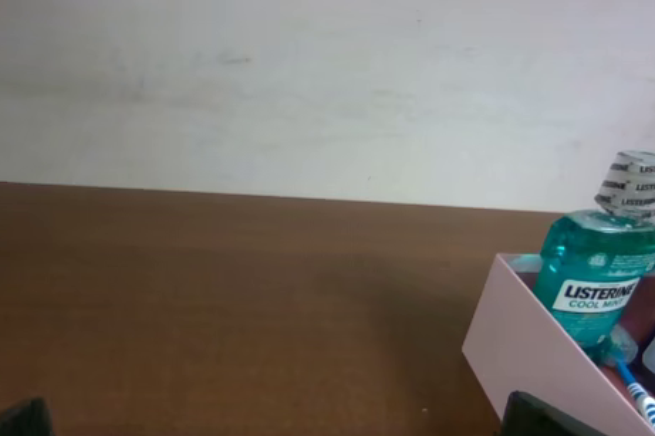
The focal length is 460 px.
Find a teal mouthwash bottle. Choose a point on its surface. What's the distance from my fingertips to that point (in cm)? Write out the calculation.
Where the fingertips would meet: at (277, 420), depth ≈ 9.5 cm
Teal mouthwash bottle: at (607, 246), depth ≈ 27.9 cm
Ahead = object depth - fingertip depth = 27.9 - 9.5 = 18.4 cm
Right of the fingertips ≈ 20.0 cm
Down from the fingertips ≈ -4.0 cm
Straight-line distance = sqrt(ahead^2 + right^2 + down^2) = sqrt(18.4^2 + 20.0^2 + (-4.0)^2) = 27.5 cm
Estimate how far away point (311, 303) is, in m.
0.422
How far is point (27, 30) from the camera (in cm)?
52.4
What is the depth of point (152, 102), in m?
0.567
